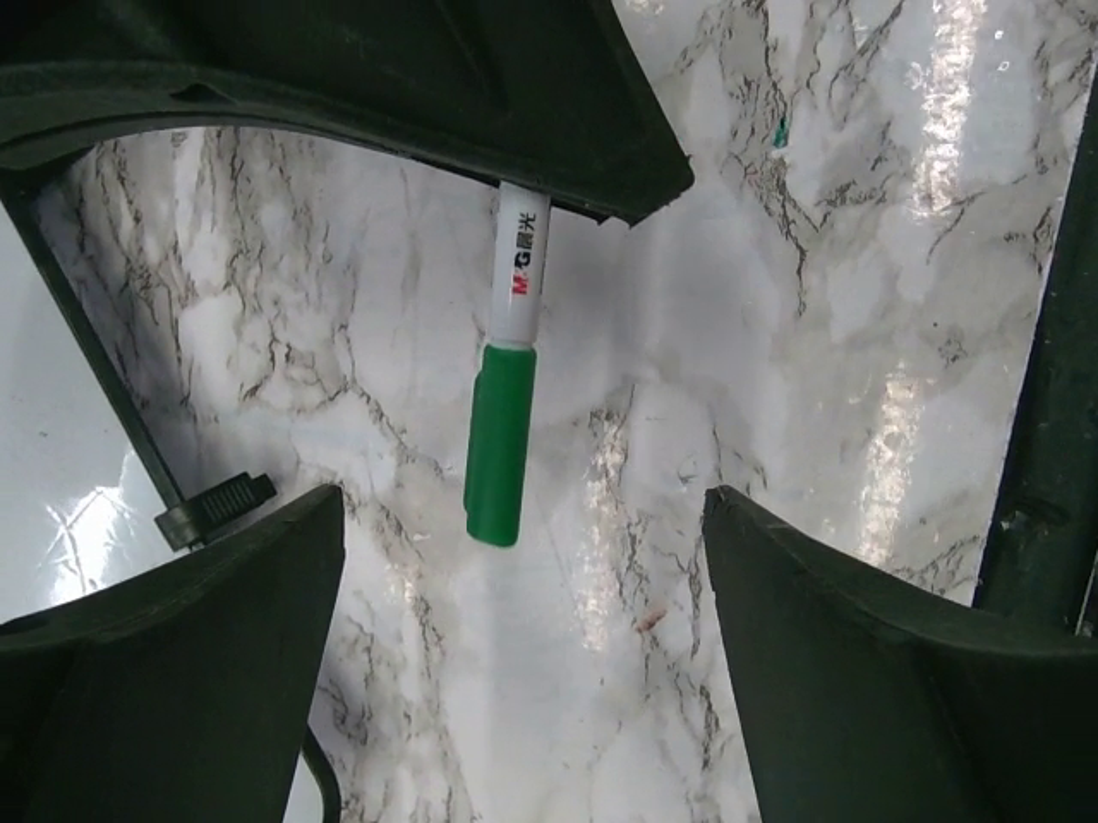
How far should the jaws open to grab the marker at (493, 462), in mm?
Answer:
around 10 millimetres
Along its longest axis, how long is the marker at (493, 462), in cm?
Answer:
around 7 centimetres
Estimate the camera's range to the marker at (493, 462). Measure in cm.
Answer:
around 14 centimetres
